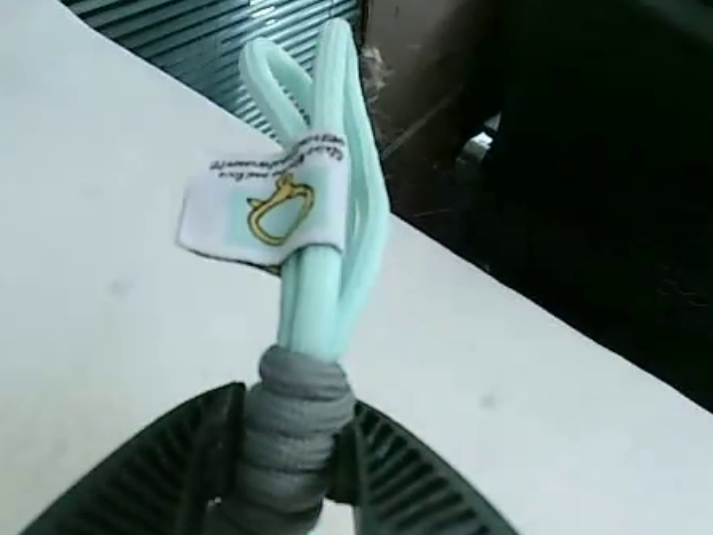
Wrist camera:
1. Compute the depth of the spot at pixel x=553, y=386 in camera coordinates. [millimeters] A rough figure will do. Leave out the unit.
505
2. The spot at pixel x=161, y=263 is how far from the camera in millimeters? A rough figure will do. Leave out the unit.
522
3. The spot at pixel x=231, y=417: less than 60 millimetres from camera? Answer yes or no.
no
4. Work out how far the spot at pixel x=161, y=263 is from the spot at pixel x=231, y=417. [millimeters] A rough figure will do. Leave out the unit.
418
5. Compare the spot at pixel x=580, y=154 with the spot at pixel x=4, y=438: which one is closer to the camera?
spot at pixel x=4, y=438
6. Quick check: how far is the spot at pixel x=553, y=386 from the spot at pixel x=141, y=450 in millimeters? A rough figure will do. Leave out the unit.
434
